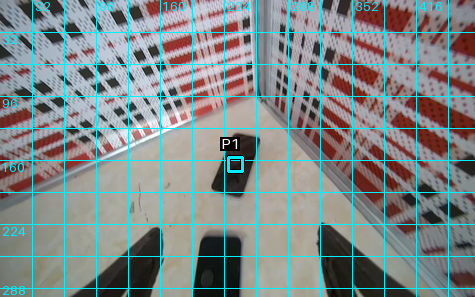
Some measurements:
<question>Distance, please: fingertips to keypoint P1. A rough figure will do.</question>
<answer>258 millimeters.</answer>
